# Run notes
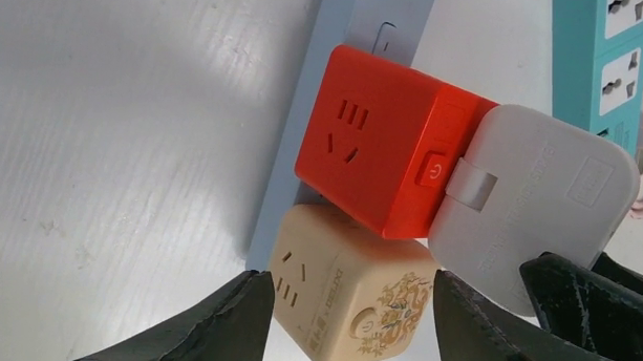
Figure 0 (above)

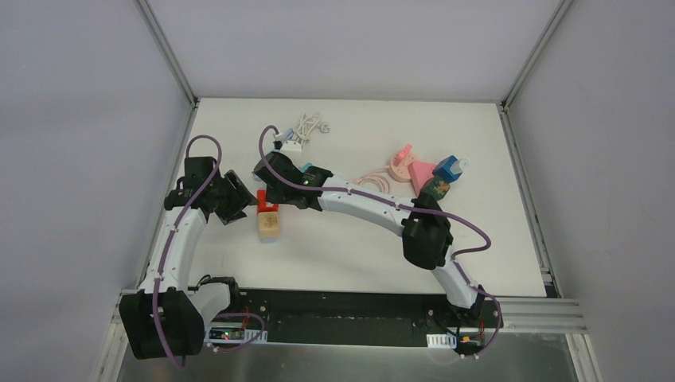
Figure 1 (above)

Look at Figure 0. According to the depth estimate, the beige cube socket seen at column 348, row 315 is 0.184 metres from the camera.
